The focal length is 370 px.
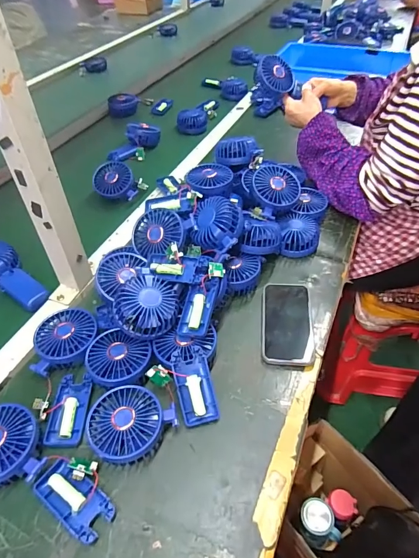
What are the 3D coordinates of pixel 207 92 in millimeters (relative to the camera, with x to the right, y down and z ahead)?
(-7, -618, 1232)

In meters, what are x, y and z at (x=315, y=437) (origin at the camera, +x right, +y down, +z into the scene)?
(0.254, 0.381, 0.898)

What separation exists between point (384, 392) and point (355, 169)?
2.512ft

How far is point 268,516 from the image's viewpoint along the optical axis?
0.40 m

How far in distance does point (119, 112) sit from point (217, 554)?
1091 mm

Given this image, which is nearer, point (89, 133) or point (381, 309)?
point (381, 309)

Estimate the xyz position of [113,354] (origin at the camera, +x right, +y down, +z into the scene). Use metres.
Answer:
(-0.129, 0.102, 0.501)

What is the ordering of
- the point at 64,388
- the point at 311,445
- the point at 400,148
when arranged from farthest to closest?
the point at 311,445 → the point at 400,148 → the point at 64,388

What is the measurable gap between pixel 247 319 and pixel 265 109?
76.1 centimetres

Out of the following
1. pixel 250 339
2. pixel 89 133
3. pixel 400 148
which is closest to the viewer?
pixel 250 339

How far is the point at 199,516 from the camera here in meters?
0.40

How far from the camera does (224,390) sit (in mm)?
505

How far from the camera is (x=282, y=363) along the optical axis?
1.727 feet

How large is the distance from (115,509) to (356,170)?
64.7 centimetres

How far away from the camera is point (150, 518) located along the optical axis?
15.85 inches

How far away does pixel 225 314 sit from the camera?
593mm

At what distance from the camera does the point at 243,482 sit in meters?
0.42

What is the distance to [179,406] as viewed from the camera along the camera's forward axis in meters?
0.47

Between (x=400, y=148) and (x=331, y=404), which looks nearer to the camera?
(x=400, y=148)

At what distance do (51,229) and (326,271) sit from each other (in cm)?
44.6

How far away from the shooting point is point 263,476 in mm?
426

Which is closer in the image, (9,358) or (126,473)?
(126,473)

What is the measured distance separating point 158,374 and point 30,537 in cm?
21.3
